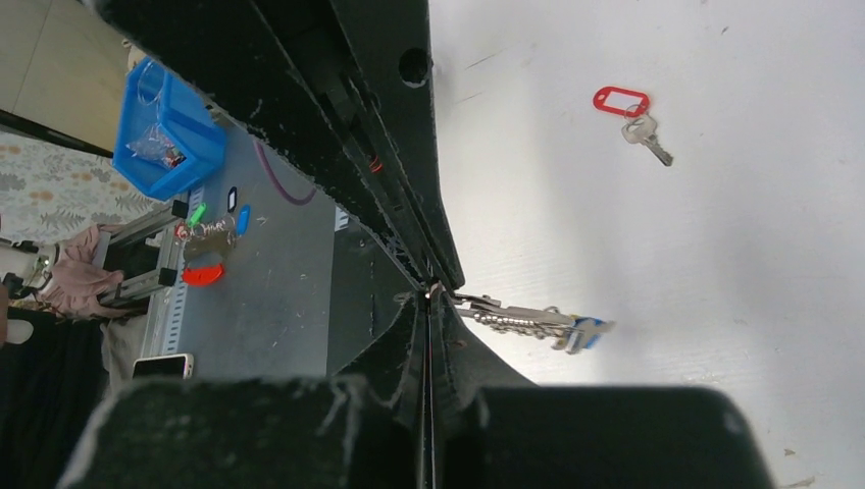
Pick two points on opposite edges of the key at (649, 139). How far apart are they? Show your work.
True size ≈ 4.7 cm
Edges: (631, 121), (671, 161)
Apparent size = √((671 − 631)² + (161 − 121)²) = 57 px
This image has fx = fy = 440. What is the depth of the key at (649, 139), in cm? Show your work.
Depth = focal length × true size ÷ apparent size = 440 × 4.7 ÷ 57 = 36.3 cm
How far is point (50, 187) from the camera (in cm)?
195.4
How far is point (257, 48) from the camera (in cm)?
8.3
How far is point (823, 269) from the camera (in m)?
0.270
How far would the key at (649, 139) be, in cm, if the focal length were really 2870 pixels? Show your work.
Depth = focal length × true size ÷ apparent size = 2870 × 4.7 ÷ 57 = 236.6 cm
